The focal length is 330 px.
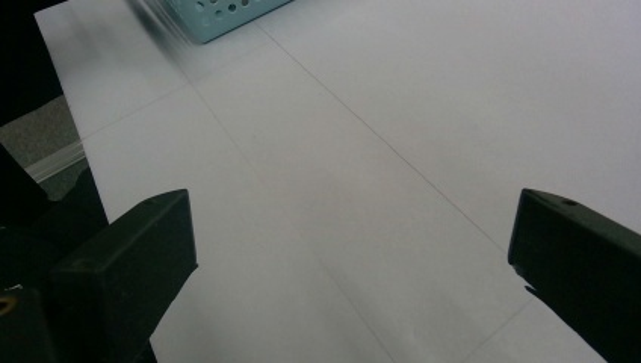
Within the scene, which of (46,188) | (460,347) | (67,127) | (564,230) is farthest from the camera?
(67,127)

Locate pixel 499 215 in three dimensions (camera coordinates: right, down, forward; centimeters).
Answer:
(11.6, 2.2, 21.1)

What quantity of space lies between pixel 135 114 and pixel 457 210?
281mm

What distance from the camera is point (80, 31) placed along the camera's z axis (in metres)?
0.373

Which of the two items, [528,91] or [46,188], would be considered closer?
[528,91]

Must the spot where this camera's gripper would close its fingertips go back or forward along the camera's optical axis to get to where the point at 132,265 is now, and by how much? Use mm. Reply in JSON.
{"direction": "back", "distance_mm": 50}

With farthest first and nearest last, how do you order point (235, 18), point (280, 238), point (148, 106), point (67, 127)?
1. point (67, 127)
2. point (235, 18)
3. point (148, 106)
4. point (280, 238)

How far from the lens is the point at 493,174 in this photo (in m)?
0.226

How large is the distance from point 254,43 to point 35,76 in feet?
4.039

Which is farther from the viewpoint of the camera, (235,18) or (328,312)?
(235,18)

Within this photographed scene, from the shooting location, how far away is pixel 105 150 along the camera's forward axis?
276mm

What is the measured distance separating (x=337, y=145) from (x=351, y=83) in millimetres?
68

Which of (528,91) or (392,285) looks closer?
(392,285)

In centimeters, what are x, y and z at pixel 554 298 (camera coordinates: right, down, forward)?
(5.7, 2.9, 8.0)

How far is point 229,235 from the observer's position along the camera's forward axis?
223 mm

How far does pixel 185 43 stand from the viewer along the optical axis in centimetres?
34.2

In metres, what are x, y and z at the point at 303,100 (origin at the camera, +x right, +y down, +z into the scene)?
(-0.014, -0.069, 0.282)

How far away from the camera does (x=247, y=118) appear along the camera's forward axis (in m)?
0.278

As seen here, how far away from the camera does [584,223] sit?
2.83 inches

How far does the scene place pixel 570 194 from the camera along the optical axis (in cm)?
21.3

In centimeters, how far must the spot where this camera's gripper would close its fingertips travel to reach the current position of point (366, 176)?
12.7

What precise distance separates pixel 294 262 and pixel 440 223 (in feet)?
0.321

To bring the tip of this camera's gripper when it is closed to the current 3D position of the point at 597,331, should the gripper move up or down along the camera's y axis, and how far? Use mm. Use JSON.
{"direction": "down", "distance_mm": 25}

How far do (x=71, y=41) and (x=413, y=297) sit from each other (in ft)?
1.428

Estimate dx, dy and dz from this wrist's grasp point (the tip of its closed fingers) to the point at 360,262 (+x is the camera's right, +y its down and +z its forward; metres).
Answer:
(0.016, 0.044, 0.092)

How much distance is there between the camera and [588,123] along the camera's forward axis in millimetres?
240

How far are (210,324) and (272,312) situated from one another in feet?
0.124
